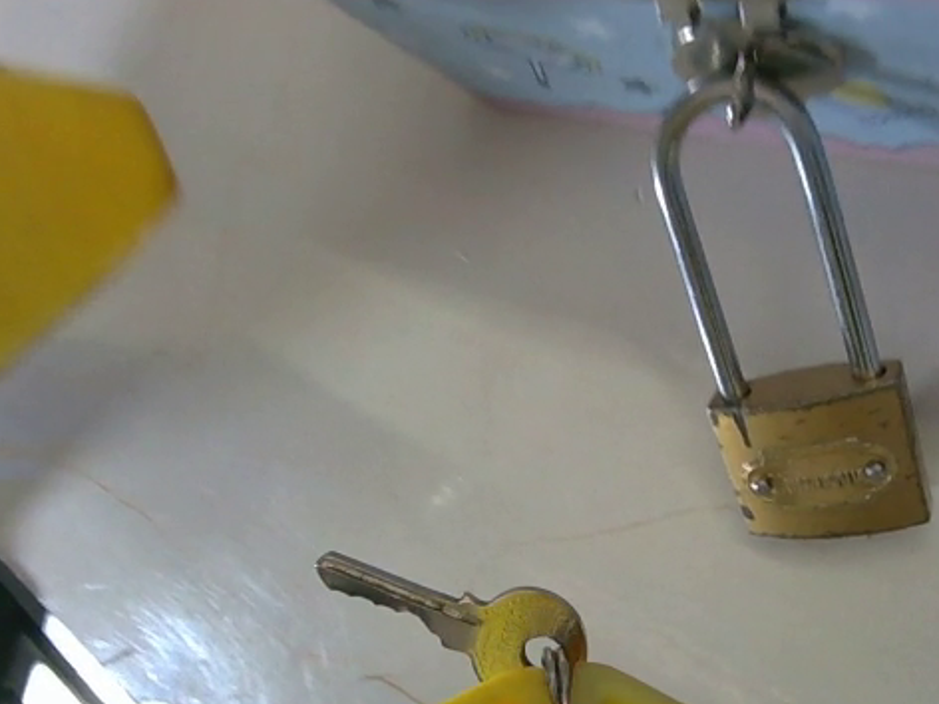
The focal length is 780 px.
- From end to end, how long is the padlock at (x=820, y=442) in mm? Roughly is fine. Return JSON.
- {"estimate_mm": 72}
- Give your best guess for how wide the padlock at (x=820, y=442) is. [mm] Roughly is fine. Return JSON.
- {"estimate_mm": 25}
- How far off is the padlock at (x=820, y=442) from the key at (x=492, y=631) in mm? Roughly is fine. Return JSON.
- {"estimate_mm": 60}
